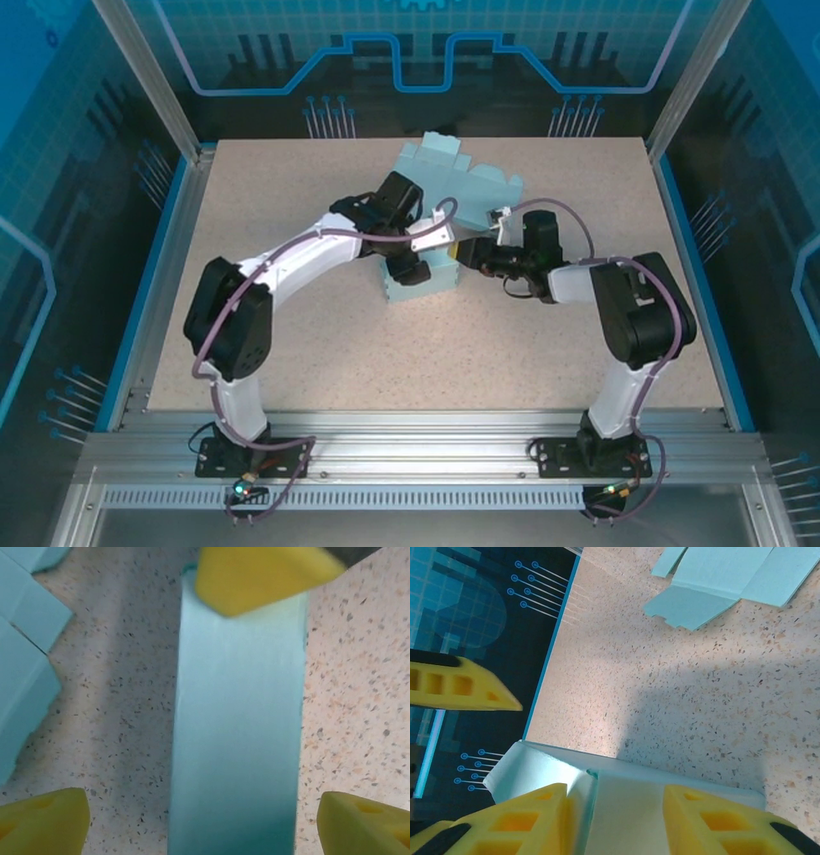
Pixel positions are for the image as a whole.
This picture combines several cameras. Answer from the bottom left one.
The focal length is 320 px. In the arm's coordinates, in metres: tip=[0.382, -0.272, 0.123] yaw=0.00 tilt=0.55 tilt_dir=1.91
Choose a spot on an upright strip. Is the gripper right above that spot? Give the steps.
Upright strip: pixel (235, 740)
Where the gripper would land: (203, 805)
Offset right in the image ≈ 0.009 m
Offset up in the image ≈ 0.020 m
Image right, in the arm's axes = (cos(yaw), sin(yaw)) = (cos(0.00), sin(0.00)) = (1.000, 0.000)
Image up, in the arm's axes = (-sin(yaw), cos(yaw)) = (0.000, 1.000)
Move = offset right × image right + offset up × image up = 0.009 × (1.000, 0.000) + 0.020 × (0.000, 1.000) = (0.009, 0.020) m
Target = tip + move = (0.382, -0.272) + (0.009, 0.020) = (0.391, -0.252) m
Distance to move = √(0.009² + 0.020²) = 0.022 m
Lined up (within 0.02 m)? 0.022 ≥ 0.02, so no
